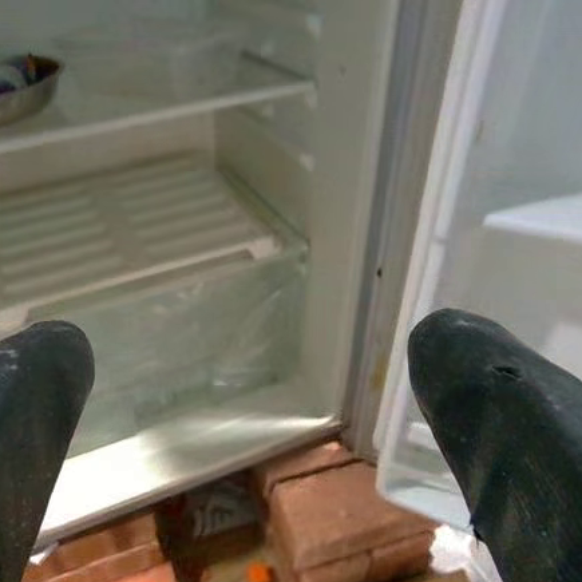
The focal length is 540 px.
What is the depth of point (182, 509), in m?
0.877
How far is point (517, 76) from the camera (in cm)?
34.2
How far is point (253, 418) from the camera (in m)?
0.724
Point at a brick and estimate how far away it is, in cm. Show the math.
Pixel: (331, 515)
Endpoints: (336, 469), (360, 551)
Size in the image = √((360 − 336)² + (551 − 469)²) = 85 px
Real size ≈ 10.5 cm
Distance = focal length × real size ÷ size in the image = 540 × 10.5 ÷ 85 = 66.7 cm
